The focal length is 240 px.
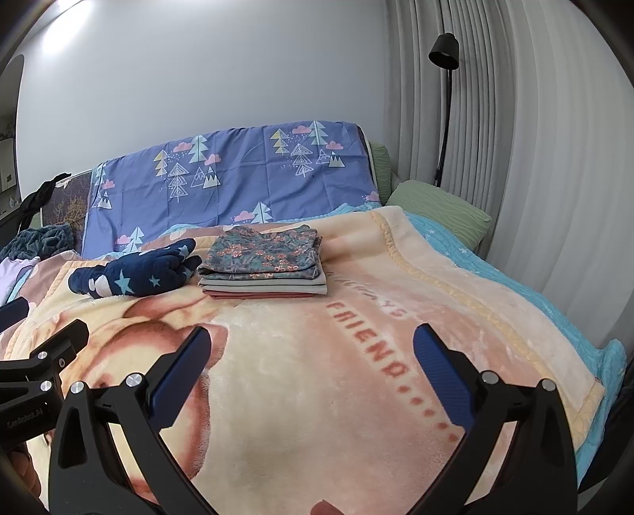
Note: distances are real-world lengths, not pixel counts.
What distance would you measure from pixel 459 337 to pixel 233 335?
0.338 m

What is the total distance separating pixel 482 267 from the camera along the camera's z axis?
1.934 ft

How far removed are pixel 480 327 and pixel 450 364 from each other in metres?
0.331

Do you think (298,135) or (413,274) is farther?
(298,135)

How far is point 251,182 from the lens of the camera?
1072 mm

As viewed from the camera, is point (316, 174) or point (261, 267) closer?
point (261, 267)

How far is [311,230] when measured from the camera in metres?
0.588

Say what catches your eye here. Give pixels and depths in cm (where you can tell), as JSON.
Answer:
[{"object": "green pillow", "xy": [440, 210], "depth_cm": 85.6}, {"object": "black floor lamp", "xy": [445, 53]}]

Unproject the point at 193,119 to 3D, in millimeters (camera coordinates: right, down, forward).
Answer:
(-652, -736, 1043)

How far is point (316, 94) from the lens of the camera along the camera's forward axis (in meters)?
1.213

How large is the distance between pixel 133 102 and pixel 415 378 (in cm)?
164.6

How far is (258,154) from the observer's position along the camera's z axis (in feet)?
3.547

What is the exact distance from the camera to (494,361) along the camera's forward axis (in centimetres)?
24.1

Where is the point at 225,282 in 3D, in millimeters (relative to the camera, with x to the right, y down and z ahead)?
(-154, 49, 402)

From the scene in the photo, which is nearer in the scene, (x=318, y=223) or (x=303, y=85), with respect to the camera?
(x=318, y=223)

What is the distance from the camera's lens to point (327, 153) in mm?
1157

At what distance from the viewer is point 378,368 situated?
26.3cm

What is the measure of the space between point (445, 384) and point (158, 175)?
1.265m
